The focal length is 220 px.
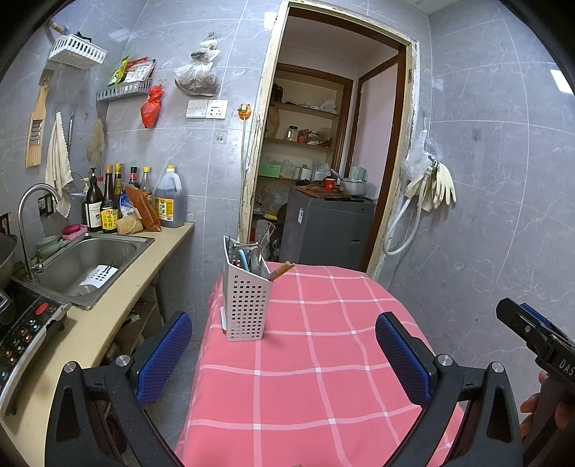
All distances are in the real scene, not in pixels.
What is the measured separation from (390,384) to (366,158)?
1706 millimetres

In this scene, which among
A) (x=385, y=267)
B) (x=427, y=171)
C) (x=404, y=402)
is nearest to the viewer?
(x=404, y=402)

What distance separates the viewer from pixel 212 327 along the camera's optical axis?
407mm

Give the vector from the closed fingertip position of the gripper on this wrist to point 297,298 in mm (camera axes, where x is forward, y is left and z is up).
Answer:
(416, -35, -85)

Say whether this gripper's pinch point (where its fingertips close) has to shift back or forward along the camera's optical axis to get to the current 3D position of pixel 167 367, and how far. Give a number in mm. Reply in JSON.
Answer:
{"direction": "back", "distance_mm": 53}

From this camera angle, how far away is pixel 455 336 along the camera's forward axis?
64.1 centimetres

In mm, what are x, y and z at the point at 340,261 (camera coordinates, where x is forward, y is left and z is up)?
(1535, -398, -80)

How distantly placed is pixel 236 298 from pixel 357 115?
2.106 meters

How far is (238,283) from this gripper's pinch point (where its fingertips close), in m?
0.216

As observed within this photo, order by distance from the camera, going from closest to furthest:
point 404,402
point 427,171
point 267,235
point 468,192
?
point 404,402
point 468,192
point 427,171
point 267,235

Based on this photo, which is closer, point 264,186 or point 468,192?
point 468,192

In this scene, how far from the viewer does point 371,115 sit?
1496mm

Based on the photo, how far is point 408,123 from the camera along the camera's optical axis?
0.846m

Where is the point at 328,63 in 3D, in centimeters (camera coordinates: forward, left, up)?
(161.2, -45.0, 188.6)

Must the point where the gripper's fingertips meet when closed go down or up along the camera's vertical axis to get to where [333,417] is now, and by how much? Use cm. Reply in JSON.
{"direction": "down", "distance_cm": 20.4}

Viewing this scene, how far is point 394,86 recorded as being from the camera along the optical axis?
43.43 inches

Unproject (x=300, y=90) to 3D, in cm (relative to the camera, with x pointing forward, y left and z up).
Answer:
(184.7, -17.3, 165.0)

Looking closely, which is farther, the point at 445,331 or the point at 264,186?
the point at 264,186

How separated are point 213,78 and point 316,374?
3.233 feet

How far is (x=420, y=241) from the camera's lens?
94.6cm

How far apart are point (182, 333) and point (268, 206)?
2.191 metres

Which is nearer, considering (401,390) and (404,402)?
(404,402)

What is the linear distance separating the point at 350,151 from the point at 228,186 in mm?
1470

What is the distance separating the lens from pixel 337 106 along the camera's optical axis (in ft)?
6.209

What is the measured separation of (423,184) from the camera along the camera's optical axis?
0.806 m

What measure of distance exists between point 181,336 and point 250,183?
877mm

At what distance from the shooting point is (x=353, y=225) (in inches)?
56.96
